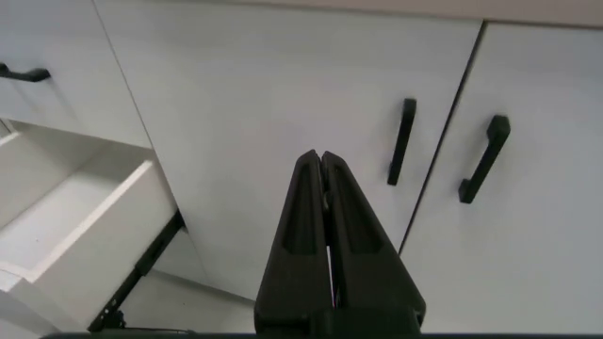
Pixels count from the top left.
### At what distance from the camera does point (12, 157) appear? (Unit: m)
I'd say 0.574 m.

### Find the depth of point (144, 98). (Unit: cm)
Roughly 39.7 cm from the viewpoint.

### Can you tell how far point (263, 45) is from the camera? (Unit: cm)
29.4 cm.

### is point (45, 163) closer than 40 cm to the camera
No.

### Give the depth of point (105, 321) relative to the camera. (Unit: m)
Its depth is about 0.470 m.

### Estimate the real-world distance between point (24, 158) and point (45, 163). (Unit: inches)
About 1.6 in apart.

